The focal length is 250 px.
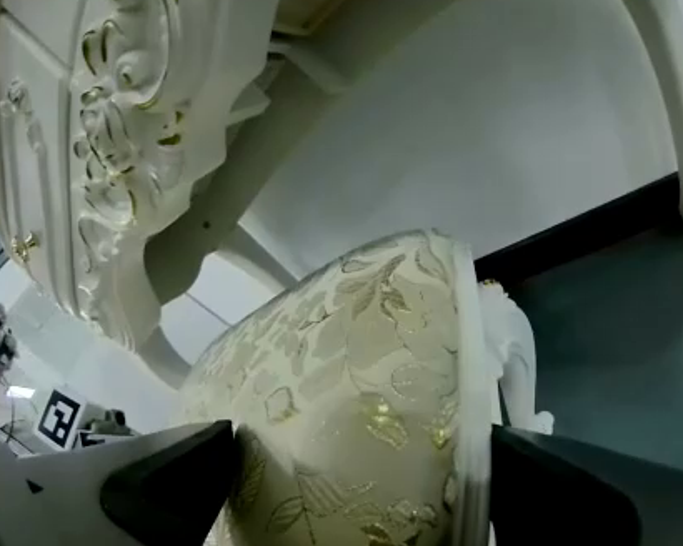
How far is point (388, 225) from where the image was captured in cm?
52.4

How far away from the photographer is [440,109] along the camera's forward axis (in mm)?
351

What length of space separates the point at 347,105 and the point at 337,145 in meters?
0.074

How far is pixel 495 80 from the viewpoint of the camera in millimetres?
294

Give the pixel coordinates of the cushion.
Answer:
[353,535]

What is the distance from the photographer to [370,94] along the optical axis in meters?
0.368

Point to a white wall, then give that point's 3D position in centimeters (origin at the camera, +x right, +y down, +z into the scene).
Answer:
(518, 120), at (27.5, -24.9, 31.9)

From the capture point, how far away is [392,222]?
20.38 inches

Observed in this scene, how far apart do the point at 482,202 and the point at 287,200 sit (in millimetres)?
404

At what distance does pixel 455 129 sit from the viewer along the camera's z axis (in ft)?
1.196

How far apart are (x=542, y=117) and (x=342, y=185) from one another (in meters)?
0.373

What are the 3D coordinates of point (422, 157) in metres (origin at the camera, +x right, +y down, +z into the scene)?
(0.139, -0.205, 0.414)

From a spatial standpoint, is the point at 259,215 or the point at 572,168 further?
the point at 259,215

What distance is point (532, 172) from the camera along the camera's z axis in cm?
36.1

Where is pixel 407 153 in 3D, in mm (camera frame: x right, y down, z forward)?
(113, -211, 418)

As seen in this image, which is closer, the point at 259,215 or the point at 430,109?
the point at 430,109

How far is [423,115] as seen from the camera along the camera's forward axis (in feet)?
1.204

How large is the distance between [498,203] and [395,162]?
0.208 m
